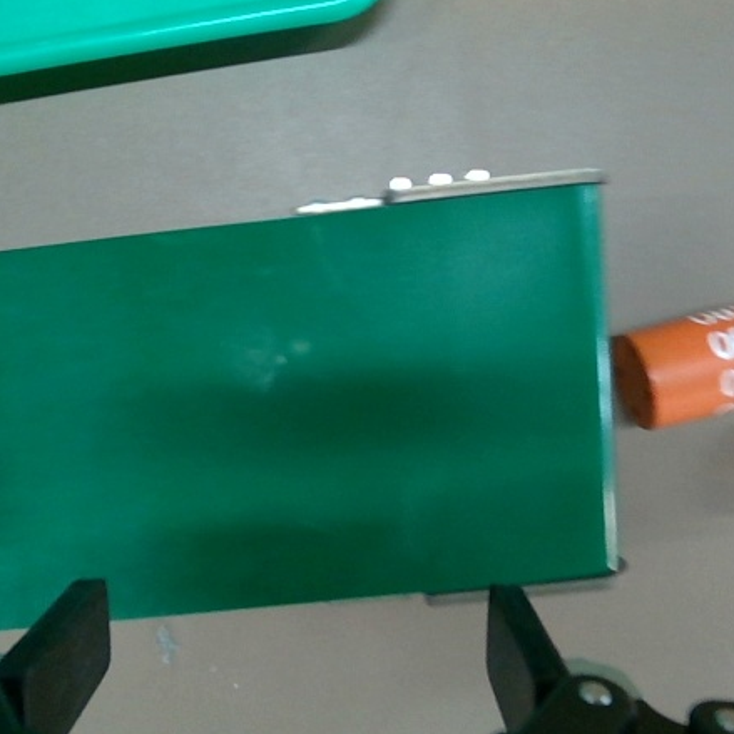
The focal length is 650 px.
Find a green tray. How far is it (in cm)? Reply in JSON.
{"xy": [351, 403], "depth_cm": 24.1}
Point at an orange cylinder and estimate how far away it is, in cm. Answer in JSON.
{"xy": [716, 361], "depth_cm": 26.7}
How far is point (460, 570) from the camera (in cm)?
24.9
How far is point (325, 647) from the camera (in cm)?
33.0
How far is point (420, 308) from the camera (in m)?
0.236
